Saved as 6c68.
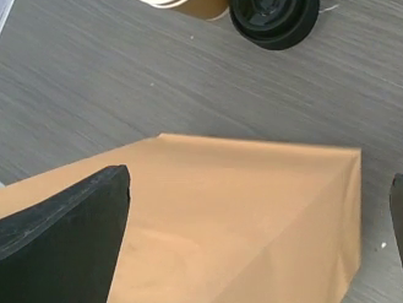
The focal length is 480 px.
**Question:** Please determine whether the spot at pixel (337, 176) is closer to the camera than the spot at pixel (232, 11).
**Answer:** Yes.

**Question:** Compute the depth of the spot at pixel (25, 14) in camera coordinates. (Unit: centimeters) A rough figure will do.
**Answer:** 68 centimeters.

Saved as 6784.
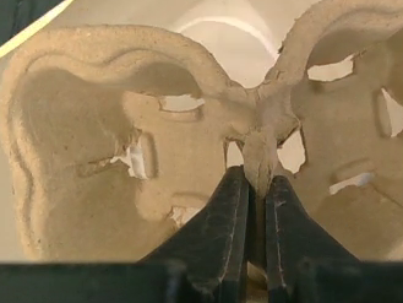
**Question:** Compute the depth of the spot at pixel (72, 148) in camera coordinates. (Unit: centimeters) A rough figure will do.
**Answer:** 19 centimeters.

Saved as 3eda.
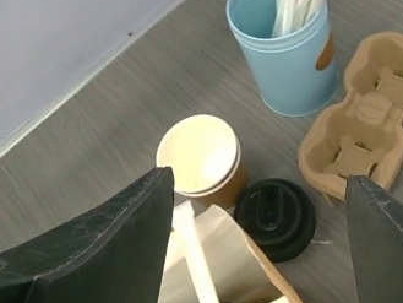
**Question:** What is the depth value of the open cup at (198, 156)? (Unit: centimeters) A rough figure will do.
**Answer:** 51 centimeters.

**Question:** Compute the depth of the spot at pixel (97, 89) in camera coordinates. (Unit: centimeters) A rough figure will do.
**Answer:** 74 centimeters.

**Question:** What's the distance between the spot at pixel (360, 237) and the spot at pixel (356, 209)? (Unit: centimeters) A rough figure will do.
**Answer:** 1 centimeter.

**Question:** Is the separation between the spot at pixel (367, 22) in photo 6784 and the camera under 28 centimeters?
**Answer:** Yes.

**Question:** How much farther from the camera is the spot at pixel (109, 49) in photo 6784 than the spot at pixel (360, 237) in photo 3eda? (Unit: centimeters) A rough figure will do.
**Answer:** 2 centimeters.

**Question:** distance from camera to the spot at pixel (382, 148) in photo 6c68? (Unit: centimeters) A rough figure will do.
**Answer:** 44 centimeters.

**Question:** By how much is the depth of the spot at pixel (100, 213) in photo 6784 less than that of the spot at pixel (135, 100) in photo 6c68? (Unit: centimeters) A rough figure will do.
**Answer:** 39 centimeters.

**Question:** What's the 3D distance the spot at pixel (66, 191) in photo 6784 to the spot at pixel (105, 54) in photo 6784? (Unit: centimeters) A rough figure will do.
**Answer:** 6 centimeters.

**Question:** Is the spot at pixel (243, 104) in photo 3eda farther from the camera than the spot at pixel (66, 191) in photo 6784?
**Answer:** Yes.

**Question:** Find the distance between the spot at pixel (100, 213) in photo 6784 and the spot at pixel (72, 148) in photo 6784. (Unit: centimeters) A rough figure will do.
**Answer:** 3 centimeters.

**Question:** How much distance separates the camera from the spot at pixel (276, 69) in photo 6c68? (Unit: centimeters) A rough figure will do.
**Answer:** 50 centimeters.

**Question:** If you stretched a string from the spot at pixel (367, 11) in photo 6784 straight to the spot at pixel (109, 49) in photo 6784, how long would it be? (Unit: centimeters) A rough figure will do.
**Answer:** 8 centimeters.

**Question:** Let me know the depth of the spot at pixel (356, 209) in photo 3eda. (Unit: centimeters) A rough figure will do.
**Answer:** 13 centimeters.

